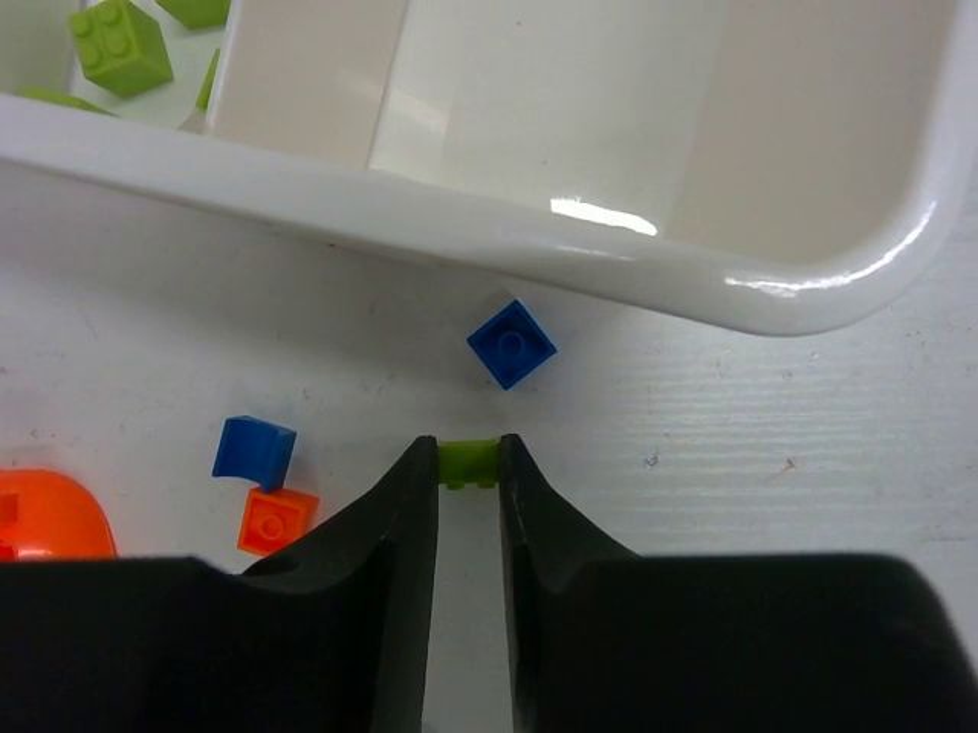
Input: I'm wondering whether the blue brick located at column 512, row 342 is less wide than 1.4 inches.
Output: Yes
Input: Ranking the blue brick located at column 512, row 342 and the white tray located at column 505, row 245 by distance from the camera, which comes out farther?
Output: The blue brick
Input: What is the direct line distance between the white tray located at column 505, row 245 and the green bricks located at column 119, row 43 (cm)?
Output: Around 14.2 centimeters
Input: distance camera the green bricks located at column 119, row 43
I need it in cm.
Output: Around 14.4 centimeters
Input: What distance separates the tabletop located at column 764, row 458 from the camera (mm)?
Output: Around 146 millimeters
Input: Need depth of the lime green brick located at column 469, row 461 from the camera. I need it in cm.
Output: Around 14.8 centimeters
